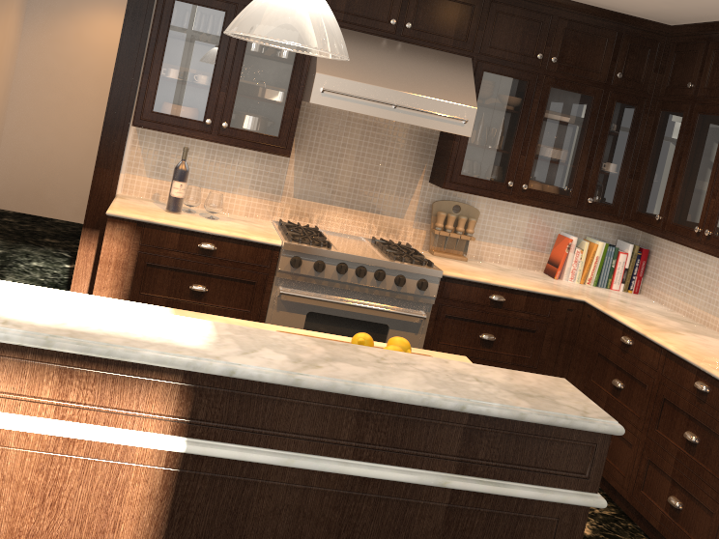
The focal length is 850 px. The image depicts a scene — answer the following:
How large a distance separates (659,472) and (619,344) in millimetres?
716

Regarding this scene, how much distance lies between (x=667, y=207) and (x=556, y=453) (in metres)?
3.18

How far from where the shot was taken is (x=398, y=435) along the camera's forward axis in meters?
2.04

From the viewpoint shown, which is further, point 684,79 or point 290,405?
point 684,79

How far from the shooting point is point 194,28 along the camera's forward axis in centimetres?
459

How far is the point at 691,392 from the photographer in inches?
159

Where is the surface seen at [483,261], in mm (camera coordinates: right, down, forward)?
(796, -57, 5541)

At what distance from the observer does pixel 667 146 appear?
5.02 metres

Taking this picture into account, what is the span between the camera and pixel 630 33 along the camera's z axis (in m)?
5.08

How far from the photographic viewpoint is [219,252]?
15.0 ft

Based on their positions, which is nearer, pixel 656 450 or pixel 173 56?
pixel 656 450

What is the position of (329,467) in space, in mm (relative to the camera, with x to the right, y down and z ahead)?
(-70, 441, 1998)

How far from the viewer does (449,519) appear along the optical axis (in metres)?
2.12

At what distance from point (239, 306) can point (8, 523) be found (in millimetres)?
2798

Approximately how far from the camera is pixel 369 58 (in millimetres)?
4659

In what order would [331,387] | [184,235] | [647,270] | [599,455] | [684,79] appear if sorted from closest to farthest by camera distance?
[331,387] → [599,455] → [184,235] → [684,79] → [647,270]

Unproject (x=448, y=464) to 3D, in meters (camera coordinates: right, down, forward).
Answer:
(0.21, 0.45, 2.07)

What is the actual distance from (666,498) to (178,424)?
293 centimetres

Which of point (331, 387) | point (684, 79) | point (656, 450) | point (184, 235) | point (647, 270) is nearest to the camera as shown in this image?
point (331, 387)

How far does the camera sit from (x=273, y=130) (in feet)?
15.8

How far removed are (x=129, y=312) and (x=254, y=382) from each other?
1.29ft

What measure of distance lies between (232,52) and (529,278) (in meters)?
2.23

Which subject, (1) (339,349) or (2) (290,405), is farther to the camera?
(1) (339,349)
